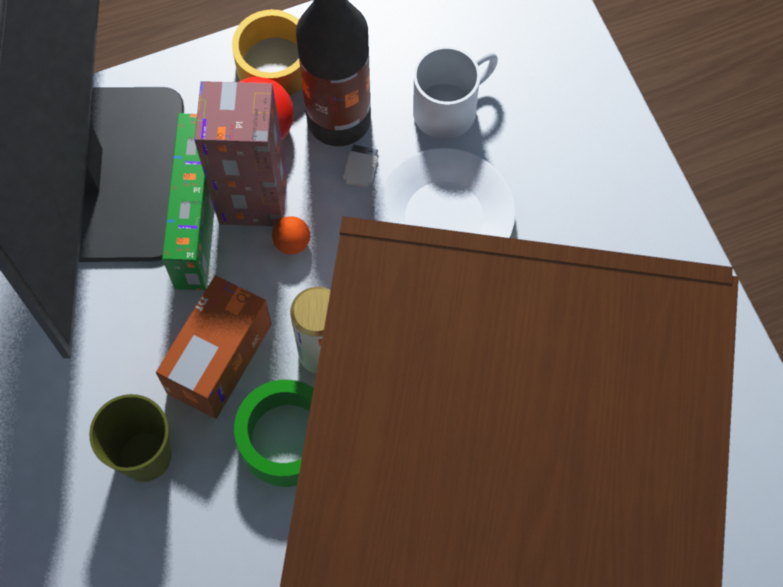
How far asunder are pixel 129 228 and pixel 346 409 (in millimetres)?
894

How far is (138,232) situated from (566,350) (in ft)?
3.00

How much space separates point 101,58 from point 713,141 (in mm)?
1152

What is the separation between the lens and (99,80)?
5.259 feet

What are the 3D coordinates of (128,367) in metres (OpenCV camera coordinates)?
(-0.287, 0.080, 1.473)

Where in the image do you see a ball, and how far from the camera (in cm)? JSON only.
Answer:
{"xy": [290, 235], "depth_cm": 148.5}

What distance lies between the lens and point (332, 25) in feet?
4.48

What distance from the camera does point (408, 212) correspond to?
1.54 meters

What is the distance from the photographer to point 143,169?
154.9 cm

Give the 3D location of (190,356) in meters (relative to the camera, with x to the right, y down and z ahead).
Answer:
(-0.207, 0.065, 1.397)

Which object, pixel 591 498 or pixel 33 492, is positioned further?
pixel 33 492

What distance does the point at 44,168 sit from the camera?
4.114ft

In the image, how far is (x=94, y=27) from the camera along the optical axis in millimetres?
1475

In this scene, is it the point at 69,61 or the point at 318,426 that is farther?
the point at 69,61

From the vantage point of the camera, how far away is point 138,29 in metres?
2.58

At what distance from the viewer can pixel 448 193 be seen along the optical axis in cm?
154.4

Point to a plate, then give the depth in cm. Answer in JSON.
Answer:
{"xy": [446, 194], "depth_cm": 154.4}

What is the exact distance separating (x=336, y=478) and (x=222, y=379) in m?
0.75
